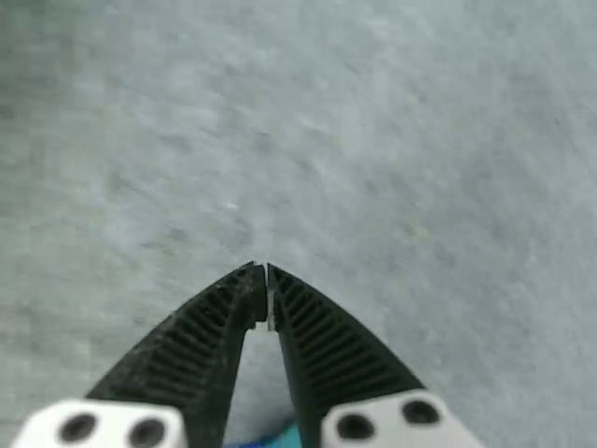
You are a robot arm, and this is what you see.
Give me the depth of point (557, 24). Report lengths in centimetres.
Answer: 22.8
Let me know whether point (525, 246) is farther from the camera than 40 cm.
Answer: No
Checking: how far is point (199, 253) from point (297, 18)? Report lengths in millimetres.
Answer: 123
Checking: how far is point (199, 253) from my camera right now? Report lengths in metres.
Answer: 0.210
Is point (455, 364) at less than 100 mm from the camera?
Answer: No
